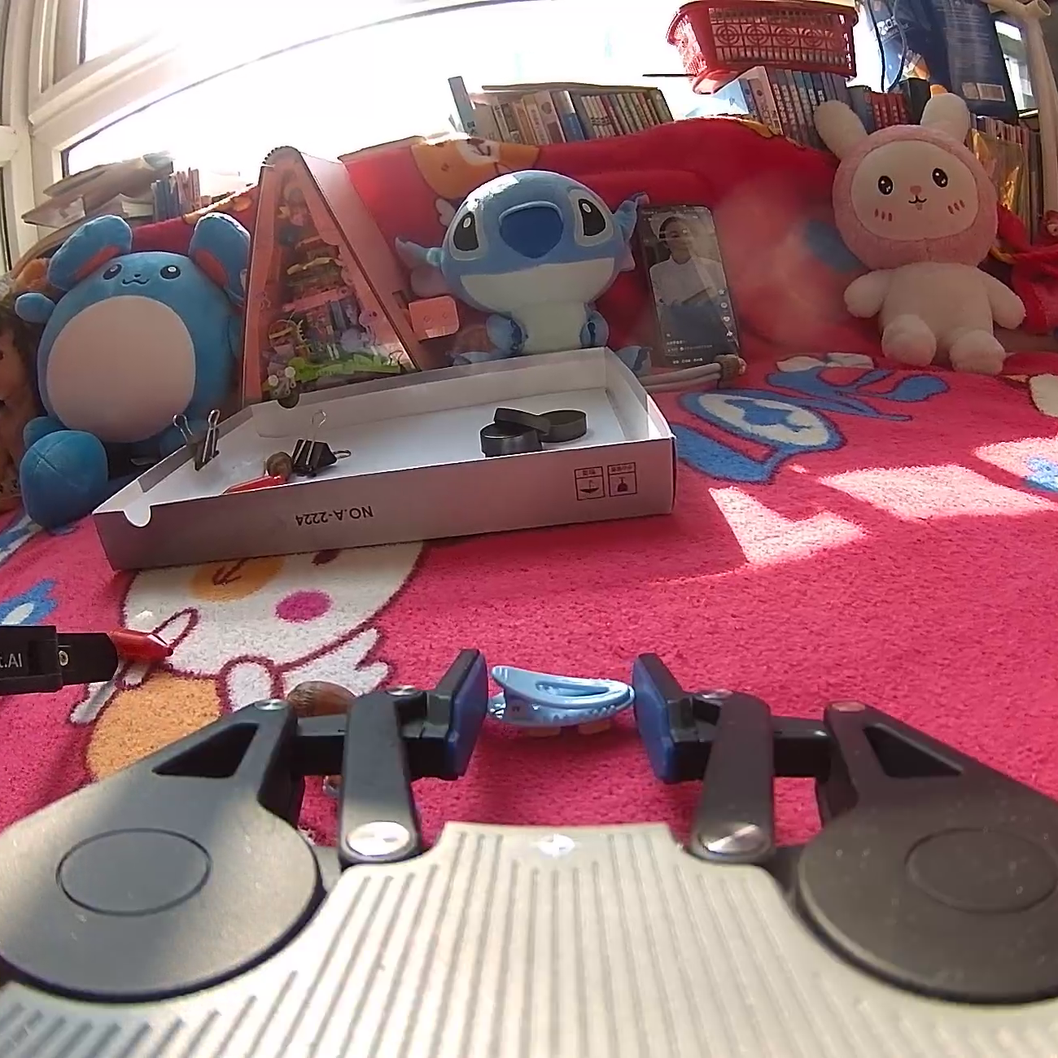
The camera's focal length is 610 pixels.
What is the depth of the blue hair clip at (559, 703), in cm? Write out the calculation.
Actual size ~ 1.3 cm
Edge pixels: (556, 728), (563, 676)
Size in pixels = sqrt((563 - 556)**2 + (728 - 676)**2) = 52 px
Distance = focal length * actual size / size in pixels = 610 * 1.3 / 52 = 15.2 cm
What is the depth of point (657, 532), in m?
0.252
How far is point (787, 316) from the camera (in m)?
0.526
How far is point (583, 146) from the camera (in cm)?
52.1
